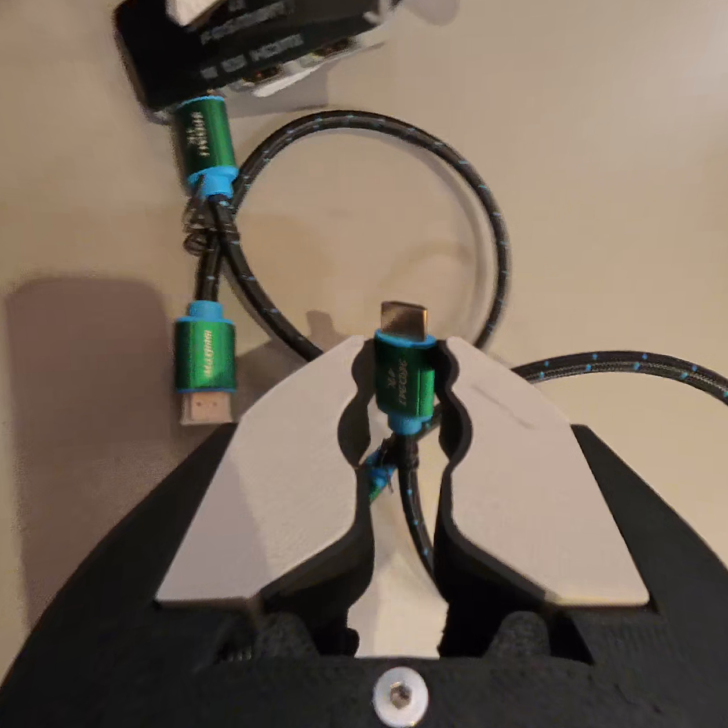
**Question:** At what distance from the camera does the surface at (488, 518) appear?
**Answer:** About 7.2 cm

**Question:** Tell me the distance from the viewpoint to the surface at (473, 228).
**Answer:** About 23.1 cm

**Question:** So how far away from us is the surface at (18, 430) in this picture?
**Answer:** About 16.4 cm

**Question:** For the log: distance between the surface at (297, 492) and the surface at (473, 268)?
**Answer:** About 17.6 cm

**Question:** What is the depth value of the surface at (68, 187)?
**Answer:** About 17.9 cm

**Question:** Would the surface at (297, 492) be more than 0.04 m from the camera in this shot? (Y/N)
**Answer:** Y

